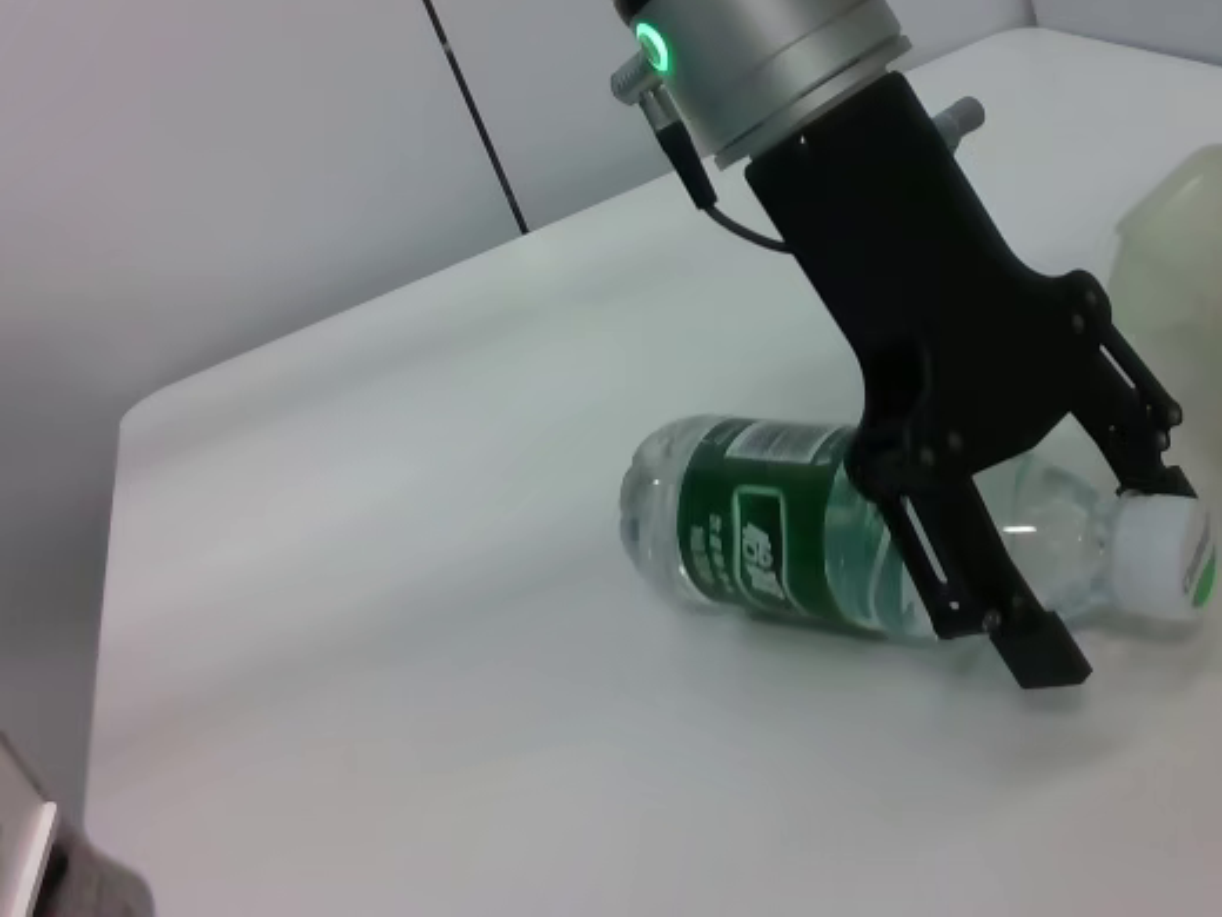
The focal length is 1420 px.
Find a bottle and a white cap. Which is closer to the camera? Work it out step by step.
Bottle: pixel (743, 516), depth ≈ 41.1 cm
White cap: pixel (1162, 553), depth ≈ 36.5 cm
Comparison: 36.5 < 41.1
Closer to the camera: white cap
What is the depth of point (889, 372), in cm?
33.2
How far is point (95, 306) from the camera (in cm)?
80.1
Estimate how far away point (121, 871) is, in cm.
43.5
